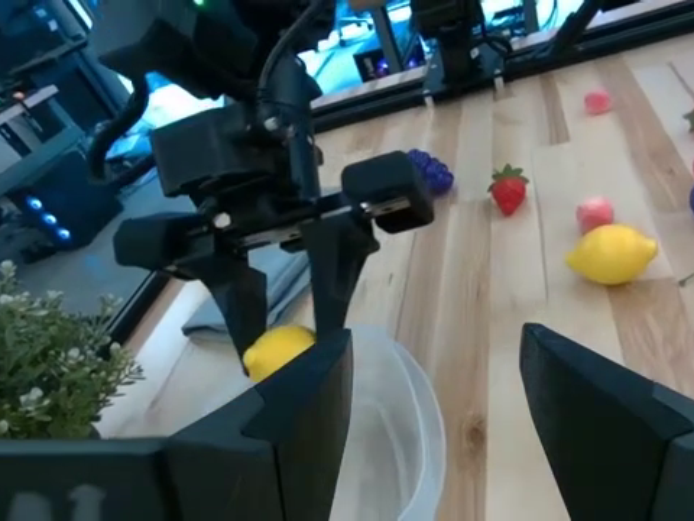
1. Let me know the depth of the spot at pixel (113, 349). No need to be exact.
30 centimeters
2. Checking: how far is the spot at pixel (26, 103) from my camera right now? No need to be exact.
341 centimeters
3. What's the camera's distance to the spot at pixel (262, 403)? No need to be exact.
7 centimeters
4. Find the distance between the spot at pixel (194, 481) and the camera. No need to be exact.
4 centimeters
5. depth from camera for the spot at pixel (441, 303)
No need to be exact.
39 centimeters
6. What is the distance between the camera and the spot at pixel (334, 288)? No need to be exact.
26 centimeters
7. What distance separates the spot at pixel (522, 446) from the camera? No need to be exact.
27 centimeters
8. Calculate the distance from the spot at pixel (26, 103) to the spot at pixel (441, 303). No need to be exact.
393 centimeters
